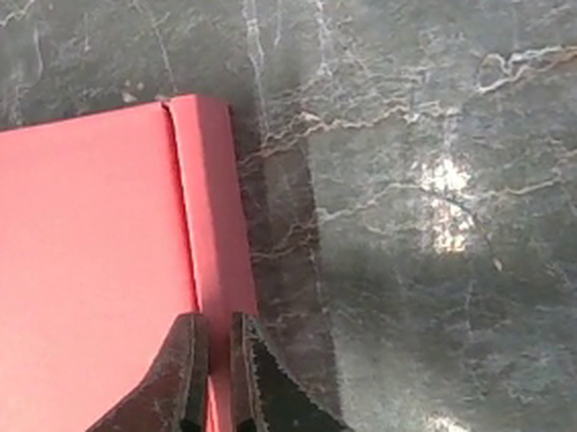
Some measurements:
Tell me the distance from the viewpoint to point (447,192). A rough figure will do.
15 centimetres.

how far away is point (88,88) from the camera in this shot
A rough figure will do.
19 centimetres.

Depth reading at point (478,233)? A rough figure will do.
14 centimetres.

How far does point (451,292) lie from the point of view of this shot? A rough figure will do.
15 centimetres.

Measure the straight-line distance from point (478,233) to point (372,259). A rough figure will do.
2 centimetres.

depth from camera for point (372,259)
A rough figure will do.
16 centimetres.

How far is point (447,192) to point (451,292)? A rough figure will do.
2 centimetres.

Tell me how far into the scene point (359,157) sits, measured from the camera. A rough figure will do.
15 centimetres.

